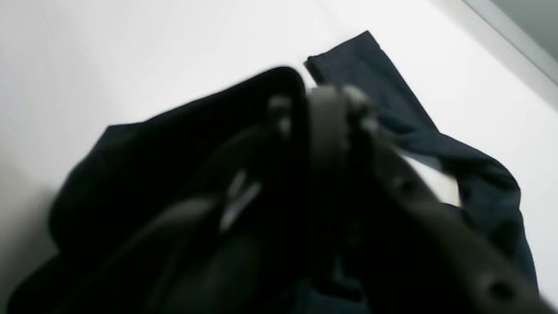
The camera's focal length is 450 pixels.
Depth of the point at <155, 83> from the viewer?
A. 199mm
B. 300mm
B.
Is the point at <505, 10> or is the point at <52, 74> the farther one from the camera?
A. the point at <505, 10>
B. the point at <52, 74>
A.
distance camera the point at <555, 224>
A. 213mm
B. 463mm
B.
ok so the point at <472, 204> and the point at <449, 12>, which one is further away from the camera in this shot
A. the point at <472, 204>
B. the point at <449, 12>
B.
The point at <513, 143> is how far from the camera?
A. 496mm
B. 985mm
A.
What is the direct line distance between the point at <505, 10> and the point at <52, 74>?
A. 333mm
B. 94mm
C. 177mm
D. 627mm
D.
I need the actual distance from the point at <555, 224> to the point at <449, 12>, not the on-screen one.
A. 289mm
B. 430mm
A.
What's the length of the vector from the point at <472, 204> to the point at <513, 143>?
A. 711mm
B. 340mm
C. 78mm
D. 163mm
D.
